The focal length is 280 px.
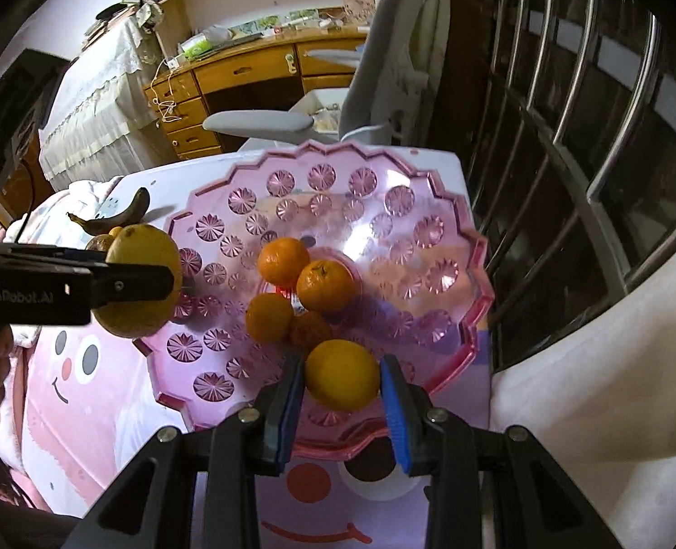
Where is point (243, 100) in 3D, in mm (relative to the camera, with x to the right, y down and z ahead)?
(-478, -890, 1147)

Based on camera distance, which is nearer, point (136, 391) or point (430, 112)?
point (136, 391)

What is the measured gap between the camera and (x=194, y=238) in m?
0.233

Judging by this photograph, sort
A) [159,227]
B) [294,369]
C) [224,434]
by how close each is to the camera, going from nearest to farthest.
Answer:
[224,434], [294,369], [159,227]

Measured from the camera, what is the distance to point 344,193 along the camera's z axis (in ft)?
0.911

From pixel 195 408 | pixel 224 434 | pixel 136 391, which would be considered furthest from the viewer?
pixel 136 391

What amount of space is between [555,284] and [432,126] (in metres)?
0.657

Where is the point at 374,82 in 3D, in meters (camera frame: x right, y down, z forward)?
(0.063, -0.338, 0.399)

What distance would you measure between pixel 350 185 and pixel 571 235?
0.288 metres

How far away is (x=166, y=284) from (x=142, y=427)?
0.199 metres

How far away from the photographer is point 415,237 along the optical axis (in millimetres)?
237

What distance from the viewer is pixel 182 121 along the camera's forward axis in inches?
43.13

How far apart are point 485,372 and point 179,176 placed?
0.515m

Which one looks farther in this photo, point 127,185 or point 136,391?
point 127,185

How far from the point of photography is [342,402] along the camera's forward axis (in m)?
0.100

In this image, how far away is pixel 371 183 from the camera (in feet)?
0.875

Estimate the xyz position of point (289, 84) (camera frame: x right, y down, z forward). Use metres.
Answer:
(-0.219, -0.856, 1.017)

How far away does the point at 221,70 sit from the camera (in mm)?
872

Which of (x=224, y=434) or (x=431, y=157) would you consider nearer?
(x=224, y=434)

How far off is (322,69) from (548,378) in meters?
1.155

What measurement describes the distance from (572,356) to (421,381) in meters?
0.086

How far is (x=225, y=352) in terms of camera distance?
0.187 m

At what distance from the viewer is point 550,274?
0.315m
